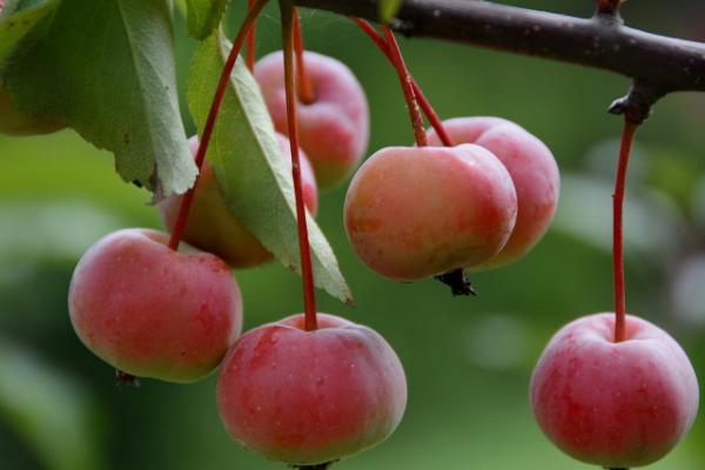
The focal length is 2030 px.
Q1. Estimate how far from the lens the fruit stem at (619,232) is. Answer in centimeters.
A1. Roughly 32.8 cm

Q2. 10 cm: is the serrated leaf at (256,165) farther than that from the camera? Reply YES or NO.
A2. YES

Q3. Please determine how far apart the pink crabapple at (311,389) and the serrated leaf at (256,165) are. Answer in centimeters.
A3. Roughly 4.9 cm

Q4. Where along the depth axis is the pink crabapple at (311,389), counting from the camera, in centimeters?
A4. Roughly 30.4 cm

Q5. Please estimate how far point (498,42) lies from the fruit stem at (619,232). Answer in centimeters.
A5. Roughly 3.9 cm

Q6. Depth of point (437,179) from the viewer, in centimeters?
A6. Roughly 30.1 cm

Q7. what is distance between point (437,179) and point (26,75)
Answer in centimeters.
A7. Roughly 6.6 cm

Q8. I need to know: is point (26,75) over 50 cm from the camera? Reply YES or NO.
A8. NO

